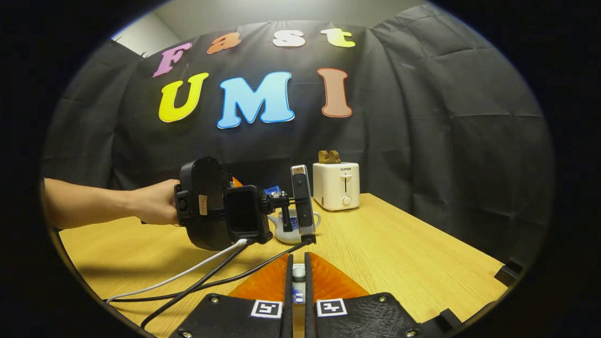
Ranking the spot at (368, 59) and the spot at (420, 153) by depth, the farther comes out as the spot at (368, 59).
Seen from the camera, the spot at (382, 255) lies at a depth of 238 mm.
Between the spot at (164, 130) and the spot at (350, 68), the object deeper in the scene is the spot at (350, 68).
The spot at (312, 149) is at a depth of 758 mm.
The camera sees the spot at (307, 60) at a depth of 736 mm.
